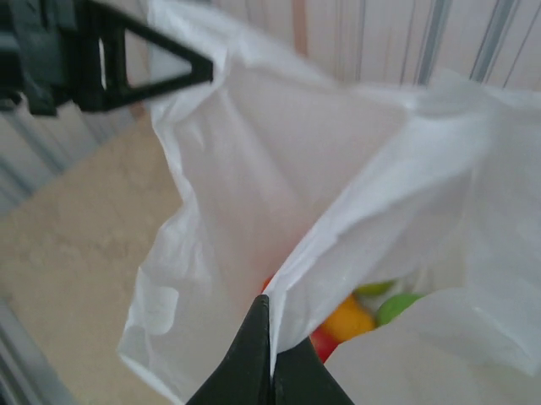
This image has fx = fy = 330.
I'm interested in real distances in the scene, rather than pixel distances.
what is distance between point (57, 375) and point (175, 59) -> roughly 16.6 in
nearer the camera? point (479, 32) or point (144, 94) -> point (144, 94)
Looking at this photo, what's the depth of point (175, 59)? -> roughly 9.0 in
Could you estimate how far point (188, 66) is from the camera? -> roughly 9.2 in
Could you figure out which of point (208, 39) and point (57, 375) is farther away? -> point (57, 375)
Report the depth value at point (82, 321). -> roughly 18.1 in
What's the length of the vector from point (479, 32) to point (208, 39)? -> roughly 18.2 in
